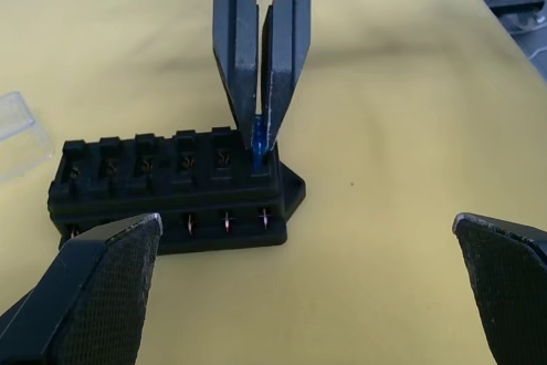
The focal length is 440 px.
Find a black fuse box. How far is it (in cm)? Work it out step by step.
Location: (217, 200)
Edges: (47, 203), (303, 182)
Span in the image = sqrt((303 - 47)^2 + (203 - 182)^2) = 257 px
Actual span ≈ 9.9 cm
Distance from the camera = focal length * actual span / span in the image = 440 * 9.9 / 257 = 16.9 cm
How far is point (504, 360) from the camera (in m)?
0.09
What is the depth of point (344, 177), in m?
0.19
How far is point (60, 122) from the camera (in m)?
0.23
